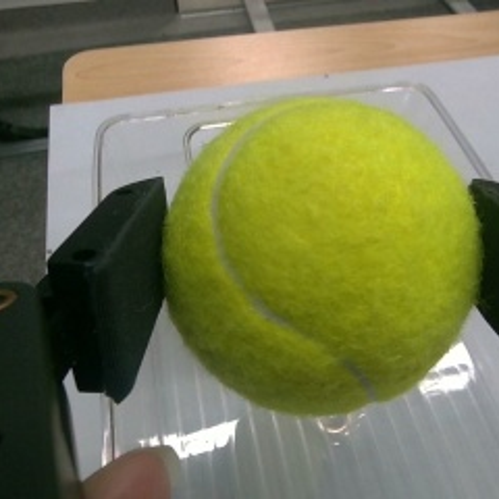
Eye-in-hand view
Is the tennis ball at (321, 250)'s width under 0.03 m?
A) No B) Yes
A) No
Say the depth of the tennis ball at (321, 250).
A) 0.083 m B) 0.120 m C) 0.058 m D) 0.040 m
A) 0.083 m
